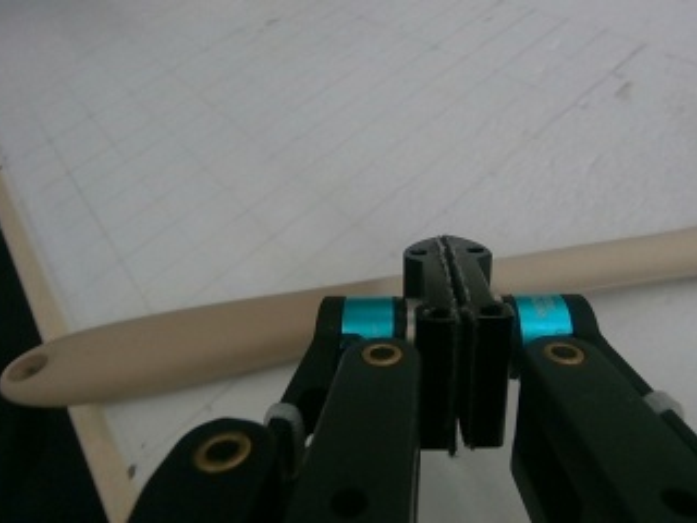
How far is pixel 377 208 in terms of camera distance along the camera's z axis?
6.64 inches

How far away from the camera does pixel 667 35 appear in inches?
7.16

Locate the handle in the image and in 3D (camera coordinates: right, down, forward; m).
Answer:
(260, 332), at (-0.023, 0.019, 0.127)

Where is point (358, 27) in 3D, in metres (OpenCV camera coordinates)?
(0.006, -0.124, 0.249)

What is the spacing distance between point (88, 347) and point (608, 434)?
14.0 cm

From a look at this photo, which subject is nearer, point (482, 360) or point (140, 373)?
point (482, 360)

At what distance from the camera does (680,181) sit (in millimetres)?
140

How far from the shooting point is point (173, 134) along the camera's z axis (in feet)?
0.762

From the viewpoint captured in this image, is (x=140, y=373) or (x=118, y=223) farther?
(x=118, y=223)

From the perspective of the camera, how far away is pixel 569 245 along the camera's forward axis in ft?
0.453

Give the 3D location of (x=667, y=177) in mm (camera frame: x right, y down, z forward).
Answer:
(102, -27, 142)

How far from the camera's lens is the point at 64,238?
20.6 cm

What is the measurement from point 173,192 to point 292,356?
0.363 ft

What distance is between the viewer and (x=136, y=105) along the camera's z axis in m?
0.258

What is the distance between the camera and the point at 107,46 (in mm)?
315

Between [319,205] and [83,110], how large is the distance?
173 millimetres

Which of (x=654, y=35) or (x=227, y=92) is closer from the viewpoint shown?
(x=654, y=35)

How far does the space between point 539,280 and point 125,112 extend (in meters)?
0.230
